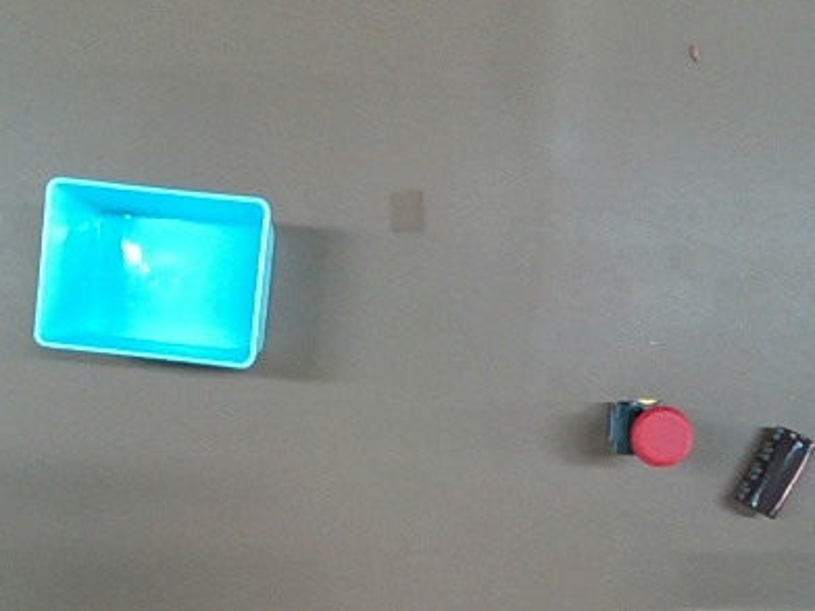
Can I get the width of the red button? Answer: Approximately 3.9 cm.
